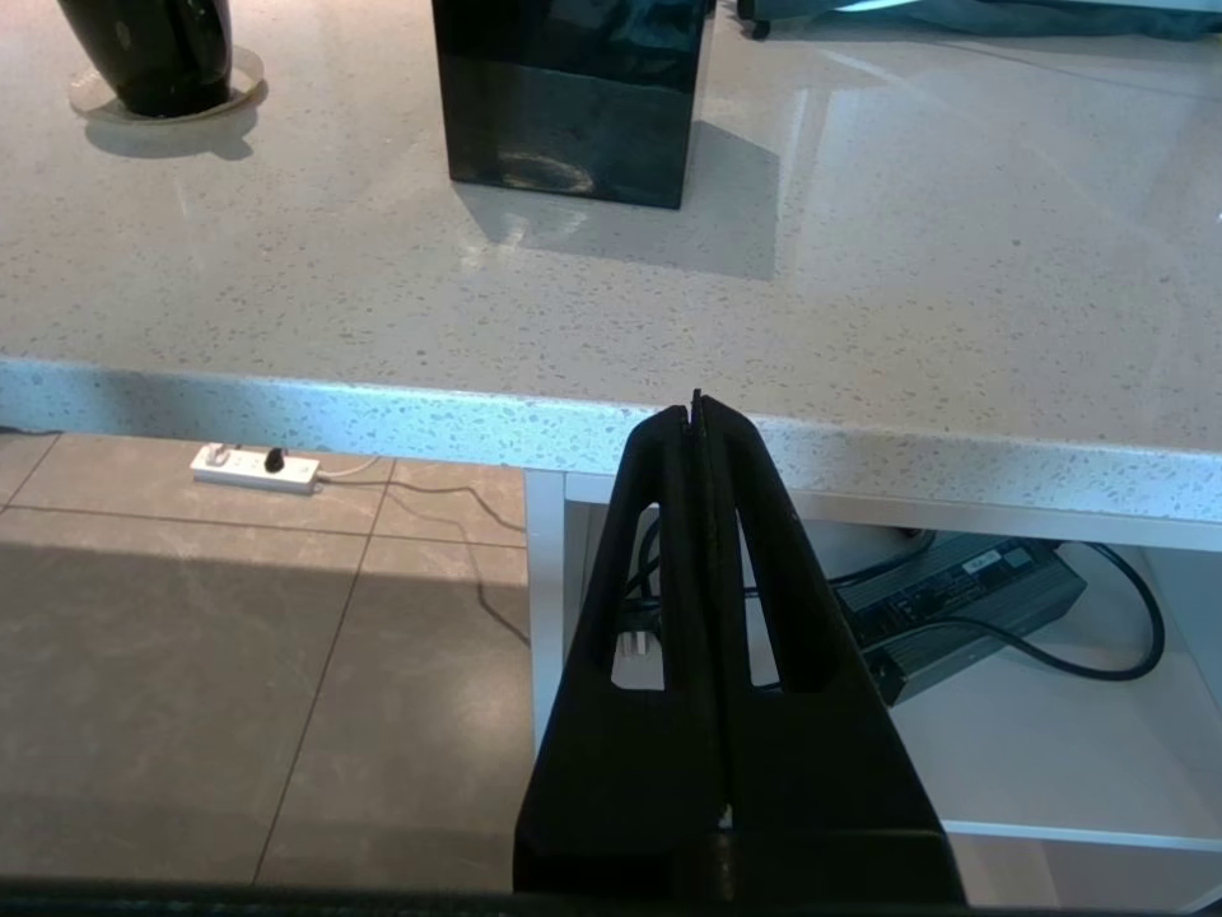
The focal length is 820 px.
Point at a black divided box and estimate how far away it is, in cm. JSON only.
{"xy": [567, 71], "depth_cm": 37.5}
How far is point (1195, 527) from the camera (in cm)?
33.1
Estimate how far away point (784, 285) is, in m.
0.369
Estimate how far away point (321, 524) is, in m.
1.222
